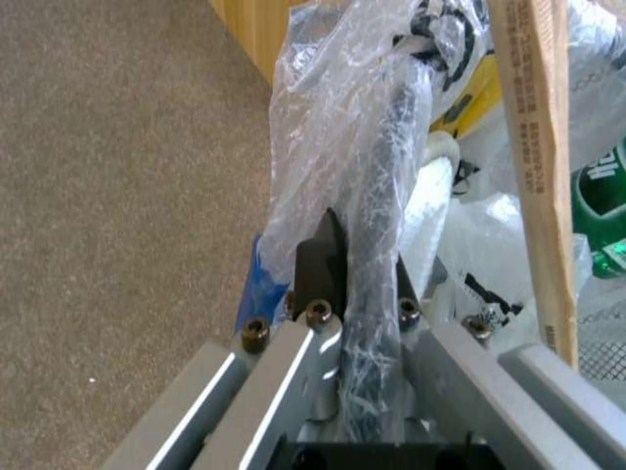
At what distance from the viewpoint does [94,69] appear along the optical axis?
1.520 ft

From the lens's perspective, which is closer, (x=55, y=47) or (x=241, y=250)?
(x=241, y=250)

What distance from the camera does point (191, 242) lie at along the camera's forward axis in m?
0.39

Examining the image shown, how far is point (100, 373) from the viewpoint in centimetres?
33.0

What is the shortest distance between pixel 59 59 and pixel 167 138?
0.649ft

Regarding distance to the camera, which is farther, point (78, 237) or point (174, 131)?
point (174, 131)

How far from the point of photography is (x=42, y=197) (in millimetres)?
389

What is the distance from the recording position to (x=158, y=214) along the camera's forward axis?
0.40m

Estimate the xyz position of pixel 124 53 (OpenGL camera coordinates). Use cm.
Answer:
(-28.4, 20.7, -48.0)

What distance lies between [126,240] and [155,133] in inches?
4.86

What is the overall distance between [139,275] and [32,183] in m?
0.17

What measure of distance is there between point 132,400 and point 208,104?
0.30 metres

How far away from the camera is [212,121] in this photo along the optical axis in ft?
1.49

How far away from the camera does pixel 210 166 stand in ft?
1.40

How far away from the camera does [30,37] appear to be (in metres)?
0.47

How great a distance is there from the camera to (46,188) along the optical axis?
392 millimetres

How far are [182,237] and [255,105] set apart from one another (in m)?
0.18

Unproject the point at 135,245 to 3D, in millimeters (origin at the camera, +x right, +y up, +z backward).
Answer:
(-211, -8, -380)

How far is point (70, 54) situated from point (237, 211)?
1.055ft

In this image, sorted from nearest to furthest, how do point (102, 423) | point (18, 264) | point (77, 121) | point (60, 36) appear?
point (102, 423)
point (18, 264)
point (77, 121)
point (60, 36)

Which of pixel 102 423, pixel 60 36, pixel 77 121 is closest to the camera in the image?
pixel 102 423

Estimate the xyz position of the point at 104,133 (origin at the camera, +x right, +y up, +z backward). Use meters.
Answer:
(-0.281, 0.104, -0.429)
